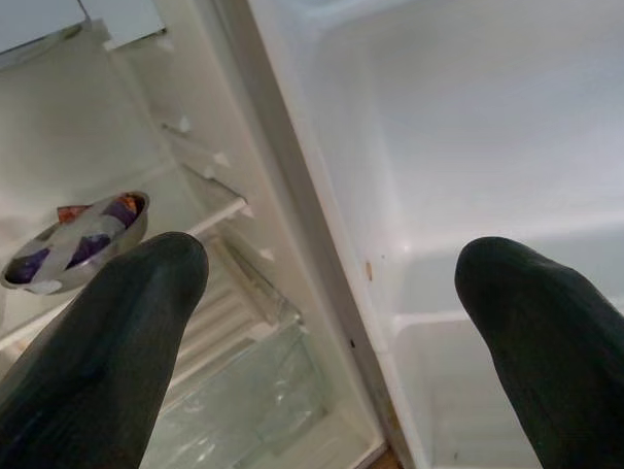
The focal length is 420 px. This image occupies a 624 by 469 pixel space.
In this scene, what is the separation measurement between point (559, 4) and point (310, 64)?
13.3 cm

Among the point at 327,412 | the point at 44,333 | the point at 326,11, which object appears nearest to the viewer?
the point at 44,333

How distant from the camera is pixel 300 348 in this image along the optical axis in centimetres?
56.0

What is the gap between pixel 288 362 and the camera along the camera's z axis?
1.844 ft

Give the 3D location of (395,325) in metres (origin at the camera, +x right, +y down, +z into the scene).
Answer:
(0.057, 0.062, 0.286)

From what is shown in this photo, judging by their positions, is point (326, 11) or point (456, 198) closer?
point (326, 11)

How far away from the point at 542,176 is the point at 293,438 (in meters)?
0.535

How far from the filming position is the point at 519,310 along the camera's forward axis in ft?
0.260

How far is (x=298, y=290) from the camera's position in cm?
46.5

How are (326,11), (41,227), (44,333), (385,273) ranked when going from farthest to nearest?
(41,227) > (385,273) > (326,11) > (44,333)

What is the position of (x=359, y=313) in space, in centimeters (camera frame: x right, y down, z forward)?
(3.1, 5.2, 27.6)

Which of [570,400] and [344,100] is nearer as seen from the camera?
[570,400]

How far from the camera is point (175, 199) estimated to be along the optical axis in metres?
0.648

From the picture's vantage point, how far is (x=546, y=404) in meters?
0.073

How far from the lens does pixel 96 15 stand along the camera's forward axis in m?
0.323

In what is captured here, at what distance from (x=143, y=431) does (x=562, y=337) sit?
71 mm

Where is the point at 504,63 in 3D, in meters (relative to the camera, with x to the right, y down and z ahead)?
(0.108, -0.096, 0.234)

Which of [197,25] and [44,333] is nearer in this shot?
[44,333]

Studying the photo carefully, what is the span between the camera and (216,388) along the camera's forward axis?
0.517 m

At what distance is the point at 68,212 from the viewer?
0.482 metres

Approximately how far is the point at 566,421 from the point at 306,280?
0.361 metres

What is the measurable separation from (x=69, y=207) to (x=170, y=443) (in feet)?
1.024

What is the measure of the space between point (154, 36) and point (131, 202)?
6.67 inches
